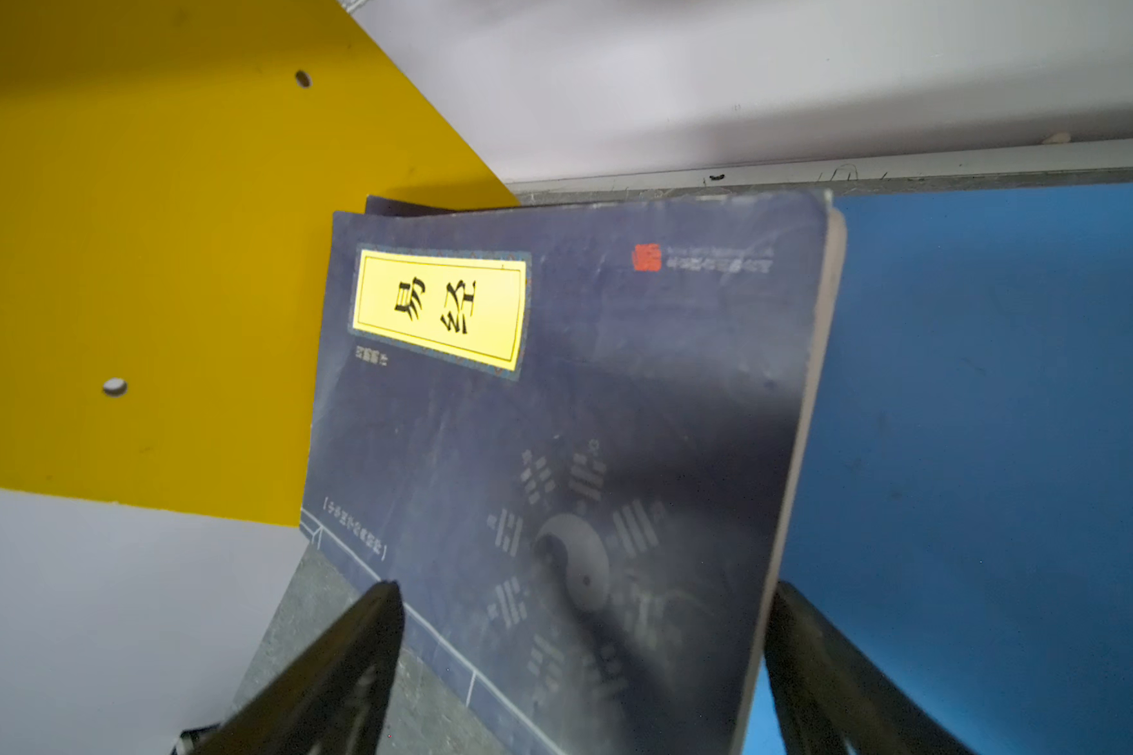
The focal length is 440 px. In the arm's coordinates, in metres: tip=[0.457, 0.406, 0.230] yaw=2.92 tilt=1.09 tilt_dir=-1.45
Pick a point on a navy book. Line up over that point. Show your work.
Navy book: at (569, 362)
Where the gripper would land: (594, 608)
Offset right in the image ~ 0.002 m
Offset up in the image ~ 0.054 m
Image right, in the arm's axes = (cos(yaw), sin(yaw)) = (cos(2.92), sin(2.92)) = (-0.976, 0.220)
Image up, in the arm's axes = (-sin(yaw), cos(yaw)) = (-0.220, -0.976)
Move = offset right * image right + offset up * image up = 0.002 * (-0.976, 0.220) + 0.054 * (-0.220, -0.976) = (-0.014, -0.052) m
Target = tip + move = (0.457, 0.406) + (-0.014, -0.052) = (0.443, 0.354) m
Length of the move = sqrt((-0.014)**2 + (-0.052)**2) = 0.054 m
Lined up before the move (within 0.02 m)? 0.054 >= 0.02, so no
